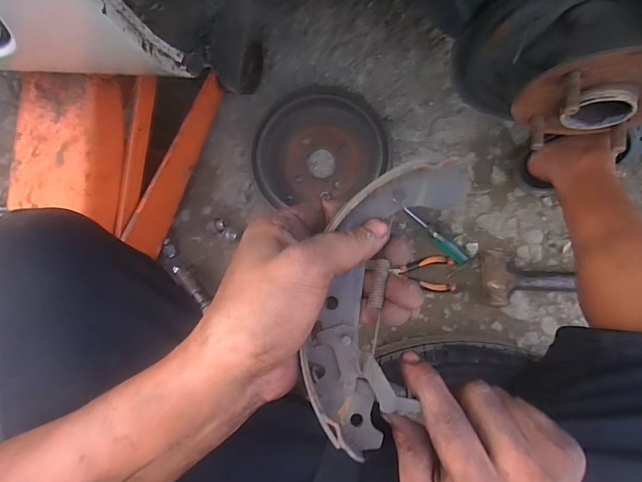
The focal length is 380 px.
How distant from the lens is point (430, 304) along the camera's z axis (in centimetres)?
64.7

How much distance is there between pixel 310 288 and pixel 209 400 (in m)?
0.070

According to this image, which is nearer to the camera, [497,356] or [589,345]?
[589,345]

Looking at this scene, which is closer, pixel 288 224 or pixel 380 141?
pixel 288 224

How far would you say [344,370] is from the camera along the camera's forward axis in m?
0.206

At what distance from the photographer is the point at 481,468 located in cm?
18.3

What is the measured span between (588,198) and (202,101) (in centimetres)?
59.1

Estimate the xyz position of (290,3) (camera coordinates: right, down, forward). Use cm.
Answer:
(-5.9, -45.0, 71.1)

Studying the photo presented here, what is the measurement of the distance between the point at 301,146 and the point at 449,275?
340 millimetres

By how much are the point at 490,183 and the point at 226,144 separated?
482 millimetres

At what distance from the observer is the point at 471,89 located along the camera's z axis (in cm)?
39.7

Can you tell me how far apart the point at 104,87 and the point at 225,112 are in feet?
0.780

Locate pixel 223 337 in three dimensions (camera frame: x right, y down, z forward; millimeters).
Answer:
(-44, 44, 170)

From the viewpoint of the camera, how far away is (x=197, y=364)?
0.171 metres

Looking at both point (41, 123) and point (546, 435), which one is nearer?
point (546, 435)

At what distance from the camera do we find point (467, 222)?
65.8cm

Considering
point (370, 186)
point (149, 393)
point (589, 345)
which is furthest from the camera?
point (589, 345)

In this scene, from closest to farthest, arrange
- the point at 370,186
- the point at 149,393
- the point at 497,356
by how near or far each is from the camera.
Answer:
the point at 149,393 → the point at 370,186 → the point at 497,356

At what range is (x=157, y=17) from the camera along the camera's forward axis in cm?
36.3

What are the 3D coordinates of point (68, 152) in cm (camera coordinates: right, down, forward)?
(-31.8, -11.1, 47.1)

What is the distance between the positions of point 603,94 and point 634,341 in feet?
0.728

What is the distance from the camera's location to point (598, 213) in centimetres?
47.4

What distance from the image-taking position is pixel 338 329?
0.212 meters
